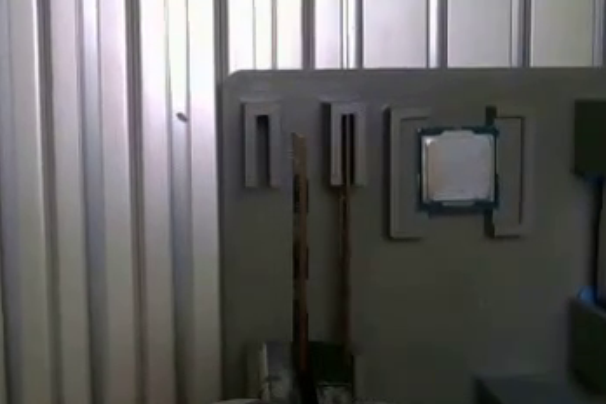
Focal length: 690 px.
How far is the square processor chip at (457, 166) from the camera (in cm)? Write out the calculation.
True size ~ 3.4 cm
Opposite edges: (457, 129), (457, 206)
Size in pixels = 206 - 129 = 77 px
Depth = focal length * true size / size in pixels = 690 * 3.4 / 77 = 30.5 cm
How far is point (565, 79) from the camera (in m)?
0.311
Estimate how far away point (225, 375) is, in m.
0.320
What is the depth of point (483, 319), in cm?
31.7
